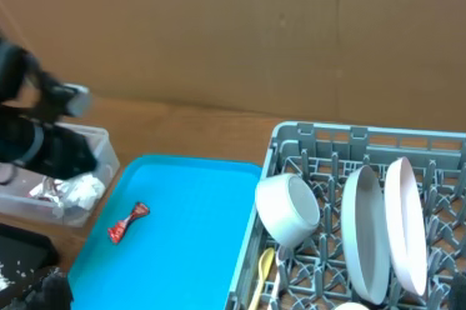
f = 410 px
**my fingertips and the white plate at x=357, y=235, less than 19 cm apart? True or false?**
false

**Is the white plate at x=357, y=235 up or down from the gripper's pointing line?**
down

